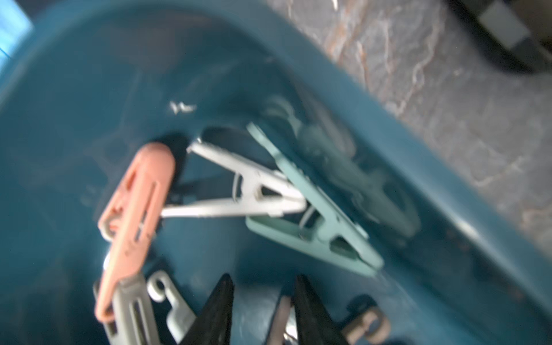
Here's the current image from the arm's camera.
**Quick sanity check: the surface at [331, 293] more than 0.04 meters out from the camera?**
yes

**What's the z-distance of the surface at [422, 39] from the camera in m? Just the number.**
0.085

**How distant is the surface at [71, 214] from the surface at [224, 241] in m? Just the number.**
0.066

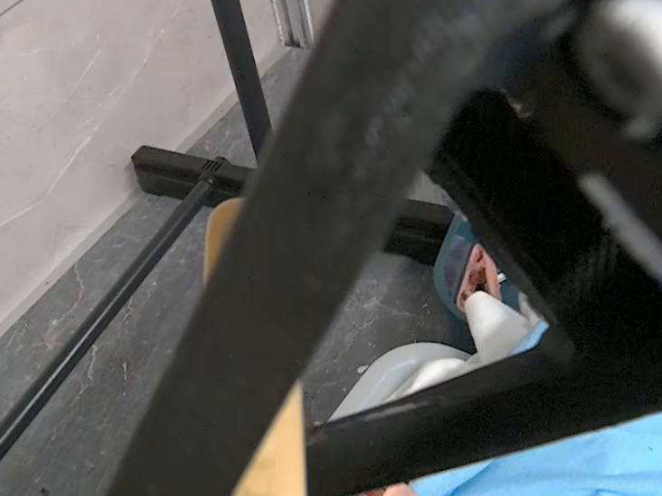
**Quick sanity check: the surface at [480, 417] more than 0.2 meters out from the camera?**
no

**What's the z-distance of the surface at [35, 464] from the camera in m? Just the number.**
0.458

**How distant is the surface at [35, 464] from the surface at [430, 464] in m? Just the number.**
0.461

